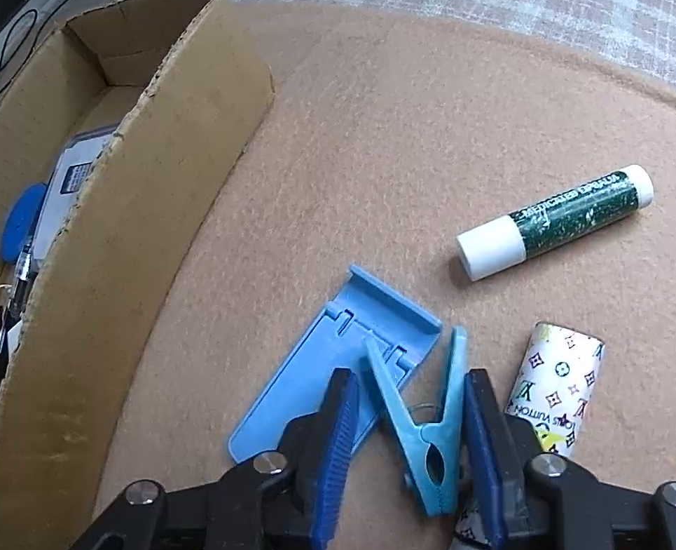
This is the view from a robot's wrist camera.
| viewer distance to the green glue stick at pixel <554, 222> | 12 centimeters |
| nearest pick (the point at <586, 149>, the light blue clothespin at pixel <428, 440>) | The light blue clothespin at pixel <428, 440> |
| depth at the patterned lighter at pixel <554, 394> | 11 centimeters |
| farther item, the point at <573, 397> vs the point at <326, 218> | The point at <326, 218> |
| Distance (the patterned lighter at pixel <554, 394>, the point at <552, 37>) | 17 centimeters |
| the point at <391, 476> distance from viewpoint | 12 centimeters |
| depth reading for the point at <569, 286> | 13 centimeters |
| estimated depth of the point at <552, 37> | 17 centimeters |
